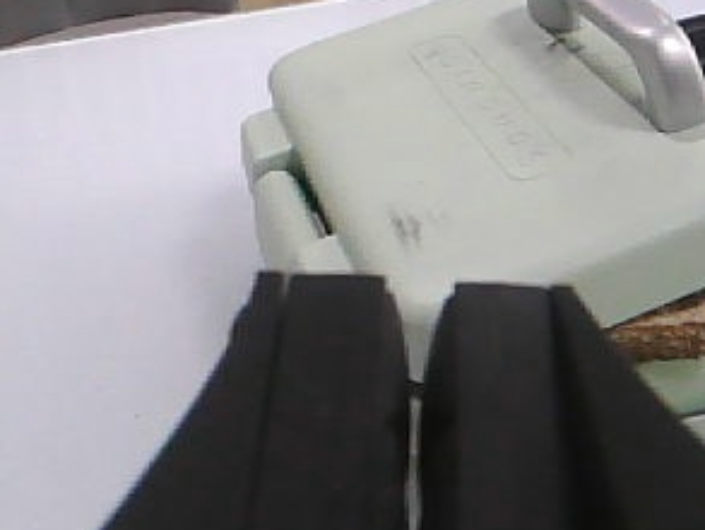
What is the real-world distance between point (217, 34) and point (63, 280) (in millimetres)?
332

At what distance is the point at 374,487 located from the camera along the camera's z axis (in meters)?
0.083

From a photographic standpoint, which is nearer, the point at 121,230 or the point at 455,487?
the point at 455,487

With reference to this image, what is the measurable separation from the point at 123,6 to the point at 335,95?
132.1 centimetres

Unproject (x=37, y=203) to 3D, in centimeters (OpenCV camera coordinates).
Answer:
(-18.4, -3.7, 70.7)

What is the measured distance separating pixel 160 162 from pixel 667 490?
26.58 inches

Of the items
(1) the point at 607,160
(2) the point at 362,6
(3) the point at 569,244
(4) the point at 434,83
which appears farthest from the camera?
(2) the point at 362,6

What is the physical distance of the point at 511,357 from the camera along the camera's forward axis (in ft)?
0.339

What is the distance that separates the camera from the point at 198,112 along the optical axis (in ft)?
2.600

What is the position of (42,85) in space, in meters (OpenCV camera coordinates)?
(-0.222, -0.128, 0.852)

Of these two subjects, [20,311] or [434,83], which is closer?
[434,83]

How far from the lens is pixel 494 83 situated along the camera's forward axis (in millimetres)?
524

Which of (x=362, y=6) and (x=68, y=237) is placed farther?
(x=362, y=6)

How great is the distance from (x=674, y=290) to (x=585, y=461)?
1.171ft

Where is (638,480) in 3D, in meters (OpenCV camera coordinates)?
(0.019, 0.014, 0.080)

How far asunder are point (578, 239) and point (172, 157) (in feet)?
1.228

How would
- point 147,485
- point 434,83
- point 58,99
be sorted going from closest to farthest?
point 147,485 → point 434,83 → point 58,99

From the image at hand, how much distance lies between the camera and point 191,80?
83.5 centimetres

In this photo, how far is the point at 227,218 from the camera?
2.206 feet

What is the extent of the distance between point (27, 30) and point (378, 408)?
1.751 metres

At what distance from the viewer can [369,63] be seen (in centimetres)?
57.4

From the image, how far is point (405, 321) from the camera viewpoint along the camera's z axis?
0.421 m

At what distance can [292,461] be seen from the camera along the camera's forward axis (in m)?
0.086
